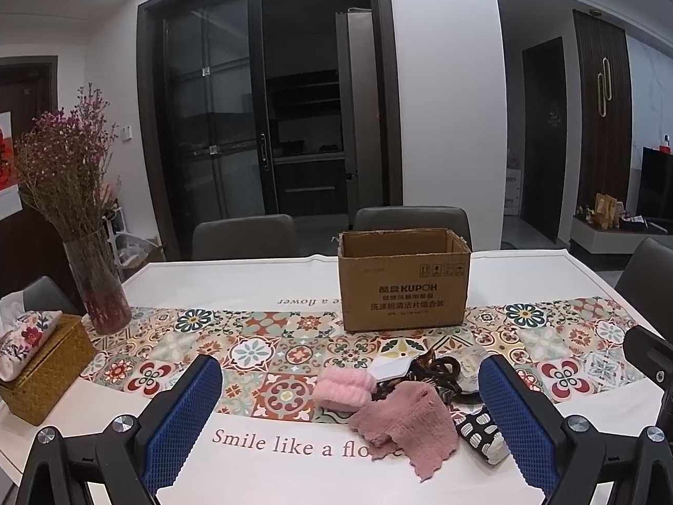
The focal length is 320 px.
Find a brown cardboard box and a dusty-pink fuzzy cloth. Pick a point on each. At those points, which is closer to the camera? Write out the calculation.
Brown cardboard box: pixel (398, 278), depth ≈ 54.0 cm
Dusty-pink fuzzy cloth: pixel (412, 421), depth ≈ 34.6 cm
Compare the depths: 34.6 < 54.0
Answer: dusty-pink fuzzy cloth
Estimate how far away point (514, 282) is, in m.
0.717
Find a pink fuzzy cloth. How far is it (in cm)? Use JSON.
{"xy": [340, 388], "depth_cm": 40.0}
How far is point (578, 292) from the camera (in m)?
0.642
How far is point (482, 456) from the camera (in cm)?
32.6
